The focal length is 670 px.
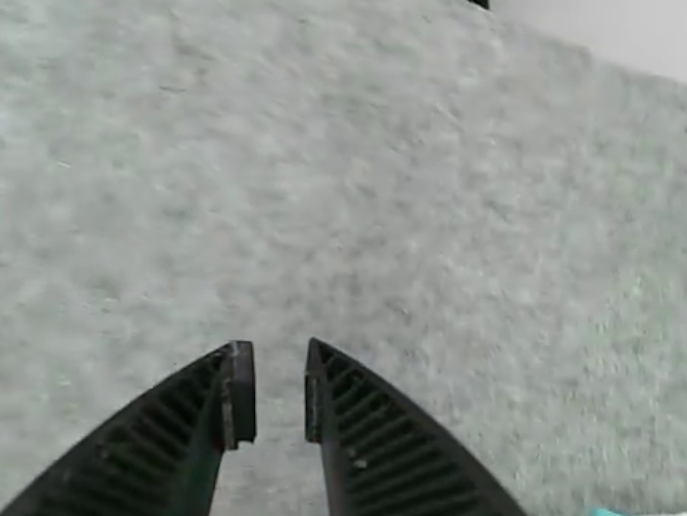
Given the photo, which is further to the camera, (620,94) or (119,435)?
(620,94)

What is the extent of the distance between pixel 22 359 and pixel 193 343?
5.1 cm

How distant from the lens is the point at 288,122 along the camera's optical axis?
0.251m

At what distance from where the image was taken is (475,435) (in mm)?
258

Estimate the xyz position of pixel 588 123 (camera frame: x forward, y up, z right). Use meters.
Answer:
(0.327, 0.063, 0.114)

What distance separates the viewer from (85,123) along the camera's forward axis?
0.703 feet

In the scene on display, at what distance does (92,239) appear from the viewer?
0.207 metres

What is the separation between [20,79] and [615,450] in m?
0.264

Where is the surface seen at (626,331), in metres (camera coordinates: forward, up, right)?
(0.308, -0.032, 0.122)

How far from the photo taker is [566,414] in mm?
281

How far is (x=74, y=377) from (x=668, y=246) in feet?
0.889

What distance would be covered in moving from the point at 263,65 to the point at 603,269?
173 millimetres

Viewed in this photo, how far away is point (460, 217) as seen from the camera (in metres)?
0.279

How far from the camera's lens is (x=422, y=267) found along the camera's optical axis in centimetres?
26.4

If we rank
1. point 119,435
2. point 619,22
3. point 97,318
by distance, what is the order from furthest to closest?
point 619,22 → point 97,318 → point 119,435

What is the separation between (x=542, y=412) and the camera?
275 mm

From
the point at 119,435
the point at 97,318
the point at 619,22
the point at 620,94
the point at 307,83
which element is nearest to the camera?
the point at 119,435

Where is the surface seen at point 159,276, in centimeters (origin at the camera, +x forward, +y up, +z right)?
(21.5, -0.6, -6.0)

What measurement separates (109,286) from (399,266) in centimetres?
10.9

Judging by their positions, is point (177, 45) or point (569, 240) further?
point (569, 240)

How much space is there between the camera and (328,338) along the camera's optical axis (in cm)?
23.8

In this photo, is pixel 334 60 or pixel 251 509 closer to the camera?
pixel 251 509
